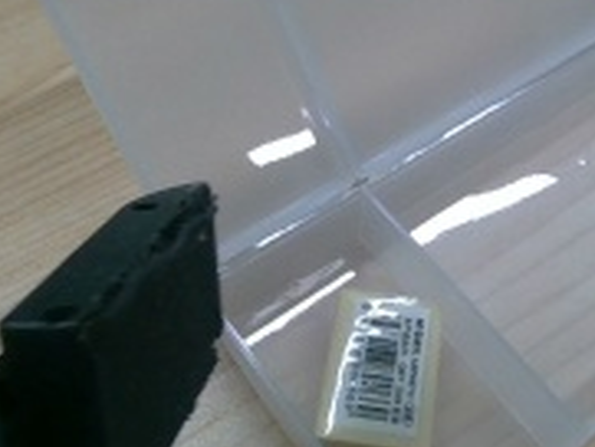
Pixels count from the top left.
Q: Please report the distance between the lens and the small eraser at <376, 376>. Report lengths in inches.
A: 5.8
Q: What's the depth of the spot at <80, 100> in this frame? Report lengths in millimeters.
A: 200
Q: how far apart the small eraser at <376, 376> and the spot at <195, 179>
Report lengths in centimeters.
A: 5.4
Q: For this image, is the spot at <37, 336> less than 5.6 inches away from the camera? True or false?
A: true
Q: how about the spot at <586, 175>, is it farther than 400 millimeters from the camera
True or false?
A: false
